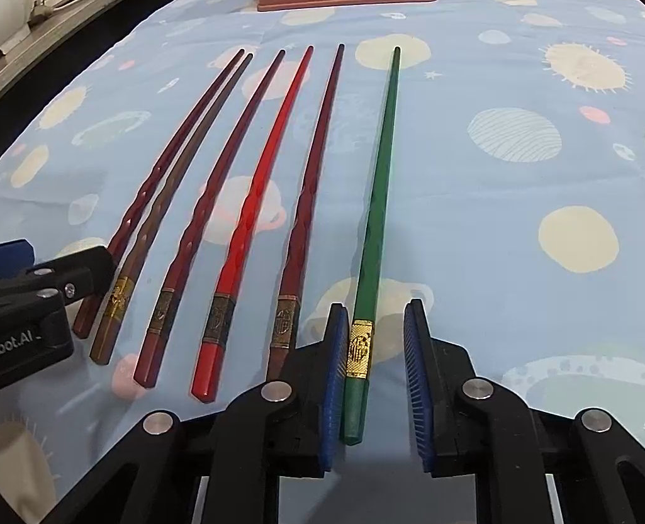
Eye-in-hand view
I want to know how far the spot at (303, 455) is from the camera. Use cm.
Its depth is about 6.6 cm.
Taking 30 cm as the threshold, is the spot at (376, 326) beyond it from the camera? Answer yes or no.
No.
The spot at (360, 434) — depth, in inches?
Roughly 4.3 in from the viewpoint.
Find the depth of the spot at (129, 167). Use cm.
About 21.3 cm from the camera.
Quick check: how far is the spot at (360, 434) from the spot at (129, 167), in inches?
Looks like 7.8 in.
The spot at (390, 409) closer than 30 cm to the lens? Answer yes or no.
Yes.
